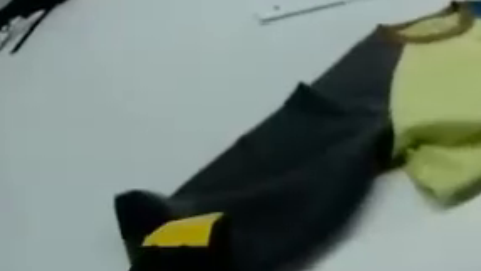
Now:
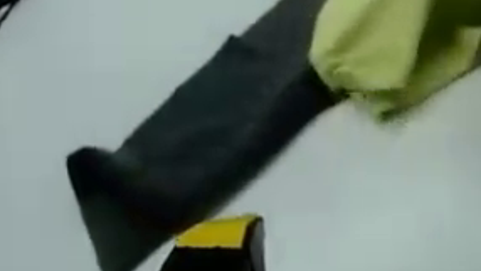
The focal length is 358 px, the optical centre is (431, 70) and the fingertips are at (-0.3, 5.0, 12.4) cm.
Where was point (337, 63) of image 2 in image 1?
[417, 125]
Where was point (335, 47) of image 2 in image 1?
[415, 109]
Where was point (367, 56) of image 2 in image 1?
[449, 119]
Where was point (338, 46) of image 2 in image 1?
[419, 107]
